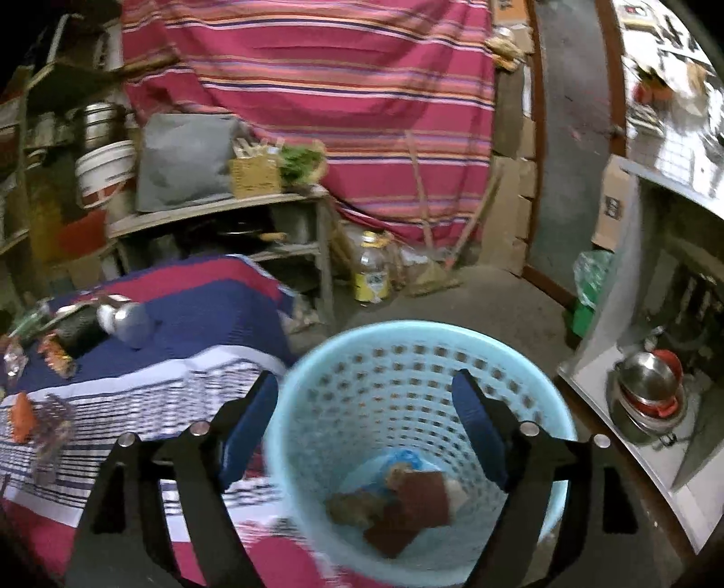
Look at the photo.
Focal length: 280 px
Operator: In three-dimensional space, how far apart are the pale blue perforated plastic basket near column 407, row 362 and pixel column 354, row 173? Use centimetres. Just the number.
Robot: 111.9
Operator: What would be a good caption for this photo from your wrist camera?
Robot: A robot gripper reaches over a table toward a plastic basket in a cluttered kitchen with a striped cloth hanging at the back.
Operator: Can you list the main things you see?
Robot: I see a light blue basket with some items in it, a table with a patterned cloth, a hanging pink striped cloth, a broom, a bottle of yellow liquid, a white bucket, shelves and metal pots.
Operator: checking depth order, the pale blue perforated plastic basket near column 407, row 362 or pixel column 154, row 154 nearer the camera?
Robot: pale blue perforated plastic basket near column 407, row 362
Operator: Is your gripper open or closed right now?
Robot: It's open.
